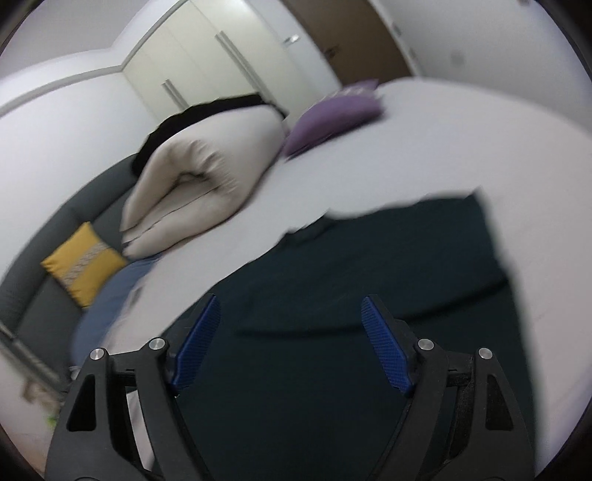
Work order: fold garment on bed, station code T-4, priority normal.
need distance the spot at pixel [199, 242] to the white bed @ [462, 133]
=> They're about 870 millimeters apart.
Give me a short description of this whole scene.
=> A bed with a pale sheet fills most of the view, with a dark long-sleeved top laid out on it in front of two gripper fingers. Pillows and a rolled-up beige duvet sit towards the headboard and the far side. Behind the bed are pale cabinets, a brown door and white walls.
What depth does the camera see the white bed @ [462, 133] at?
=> 339 millimeters or so.
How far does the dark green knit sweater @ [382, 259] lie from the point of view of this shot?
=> Maybe 261 millimeters.
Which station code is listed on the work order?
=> Station code T-4
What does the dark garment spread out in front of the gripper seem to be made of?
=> It seems to be made of soft fabric.
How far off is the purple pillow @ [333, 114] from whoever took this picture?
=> It's about 735 millimeters away.
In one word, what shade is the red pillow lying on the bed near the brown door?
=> Purple
